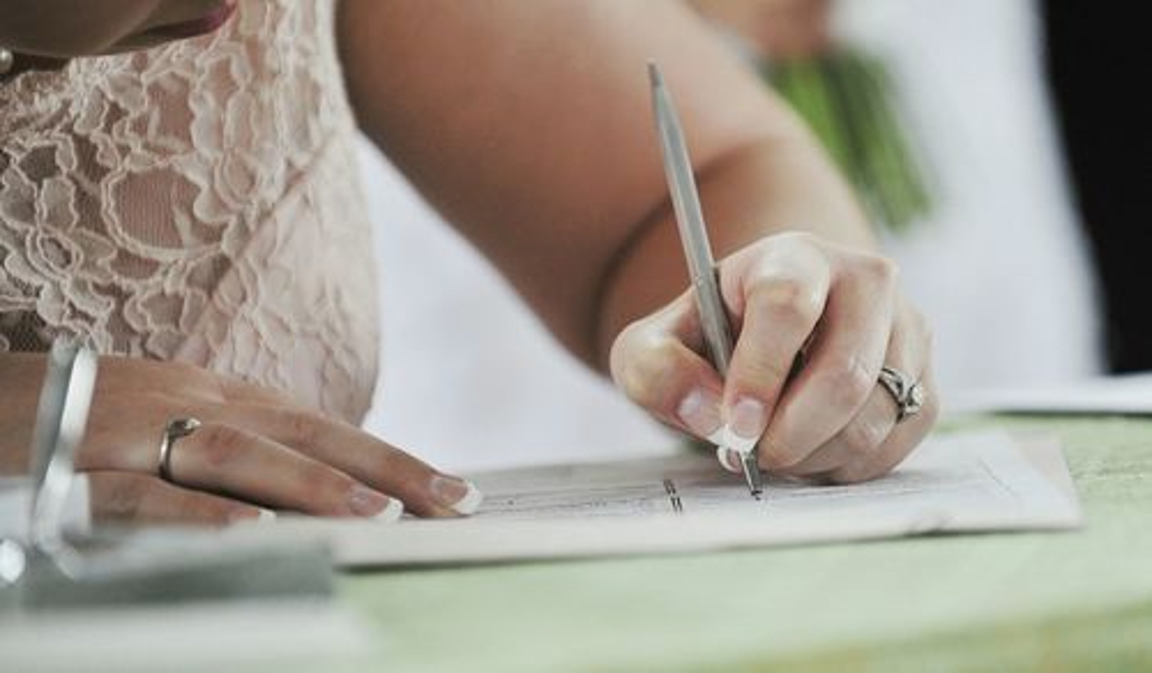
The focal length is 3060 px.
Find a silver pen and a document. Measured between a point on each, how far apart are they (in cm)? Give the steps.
Silver pen: at (699, 247), depth ≈ 97.6 cm
Document: at (724, 508), depth ≈ 91.5 cm
Offset across the image ≈ 8.0 cm
Depth offset = 97.6 - 91.5 = 6.1 cm
Straight-line distance = √(offset across the image² + depth offset²) = √(8.0² + 6.1²) = 10.1 cm
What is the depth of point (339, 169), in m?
1.18
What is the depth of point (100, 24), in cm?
87.6
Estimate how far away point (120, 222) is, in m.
1.09
